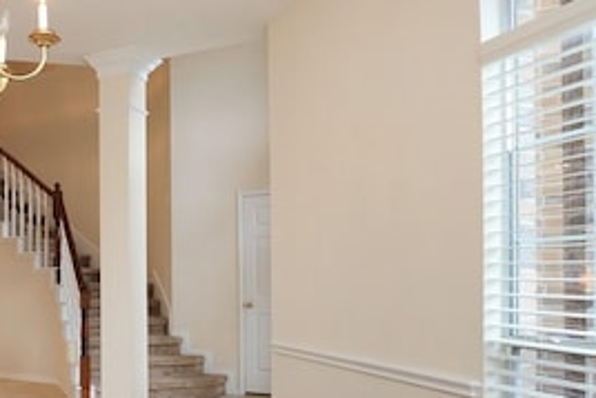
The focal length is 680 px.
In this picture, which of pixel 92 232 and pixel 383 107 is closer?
pixel 383 107

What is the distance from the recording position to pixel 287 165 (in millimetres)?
3781

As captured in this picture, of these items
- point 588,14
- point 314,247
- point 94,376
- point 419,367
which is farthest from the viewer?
point 94,376

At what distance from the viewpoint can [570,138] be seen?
7.39ft

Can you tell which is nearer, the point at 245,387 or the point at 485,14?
the point at 485,14

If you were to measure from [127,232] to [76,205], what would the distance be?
4058 millimetres

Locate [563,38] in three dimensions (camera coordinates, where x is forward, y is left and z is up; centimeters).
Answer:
(232, -74, 45)

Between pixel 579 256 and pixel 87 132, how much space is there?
6639mm

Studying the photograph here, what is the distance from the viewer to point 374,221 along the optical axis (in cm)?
303

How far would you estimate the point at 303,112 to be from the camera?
12.0ft

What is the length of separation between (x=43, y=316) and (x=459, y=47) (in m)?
5.55

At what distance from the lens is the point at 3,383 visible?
666 centimetres

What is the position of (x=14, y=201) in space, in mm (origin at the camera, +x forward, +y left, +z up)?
(6920, 3041, 1)

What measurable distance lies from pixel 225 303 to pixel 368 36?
4271 mm

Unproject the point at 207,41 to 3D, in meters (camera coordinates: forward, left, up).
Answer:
(4.23, 0.57, 0.94)

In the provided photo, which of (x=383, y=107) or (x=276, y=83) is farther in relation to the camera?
(x=276, y=83)

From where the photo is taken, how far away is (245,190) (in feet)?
23.1

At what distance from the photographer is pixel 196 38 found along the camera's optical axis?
4.16 metres

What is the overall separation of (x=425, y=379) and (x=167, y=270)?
480 centimetres

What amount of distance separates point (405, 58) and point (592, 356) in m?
1.31

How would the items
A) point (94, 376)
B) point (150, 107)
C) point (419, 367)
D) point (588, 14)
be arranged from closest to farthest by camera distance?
1. point (588, 14)
2. point (419, 367)
3. point (94, 376)
4. point (150, 107)

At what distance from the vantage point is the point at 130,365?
4.11 meters

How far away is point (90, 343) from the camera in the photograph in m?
6.23
